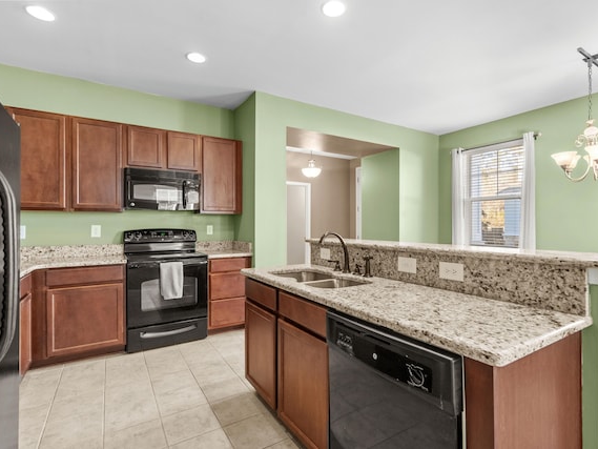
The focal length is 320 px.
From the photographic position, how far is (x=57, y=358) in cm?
290

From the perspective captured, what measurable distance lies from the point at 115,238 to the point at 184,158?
1163mm

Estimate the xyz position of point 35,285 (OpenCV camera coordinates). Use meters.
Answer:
(-2.22, 0.51, 2.73)

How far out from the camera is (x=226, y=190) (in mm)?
3878

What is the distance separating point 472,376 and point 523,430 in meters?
0.29

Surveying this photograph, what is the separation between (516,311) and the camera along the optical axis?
4.03 feet

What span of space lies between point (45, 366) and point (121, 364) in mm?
647

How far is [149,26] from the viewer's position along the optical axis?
2.48 metres

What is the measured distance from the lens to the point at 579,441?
119cm

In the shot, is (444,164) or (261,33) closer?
(261,33)

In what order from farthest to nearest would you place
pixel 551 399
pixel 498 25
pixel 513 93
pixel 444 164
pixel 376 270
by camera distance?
pixel 444 164 > pixel 513 93 > pixel 498 25 > pixel 376 270 > pixel 551 399

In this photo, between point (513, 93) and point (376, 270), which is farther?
point (513, 93)

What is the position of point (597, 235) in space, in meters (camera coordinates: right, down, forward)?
(3.48, 0.12, 3.60)

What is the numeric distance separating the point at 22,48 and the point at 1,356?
2.98 meters

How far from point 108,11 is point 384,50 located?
85.6 inches

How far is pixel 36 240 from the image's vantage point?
10.5 ft

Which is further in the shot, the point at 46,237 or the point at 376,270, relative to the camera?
the point at 46,237

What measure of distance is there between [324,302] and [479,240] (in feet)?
14.4

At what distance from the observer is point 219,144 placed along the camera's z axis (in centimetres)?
386

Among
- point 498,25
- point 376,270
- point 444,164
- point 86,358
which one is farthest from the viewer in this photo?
point 444,164

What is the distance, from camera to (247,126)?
384cm

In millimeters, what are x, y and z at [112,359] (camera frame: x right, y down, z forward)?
(-1728, 1253, 2997)

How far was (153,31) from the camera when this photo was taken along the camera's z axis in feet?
8.30
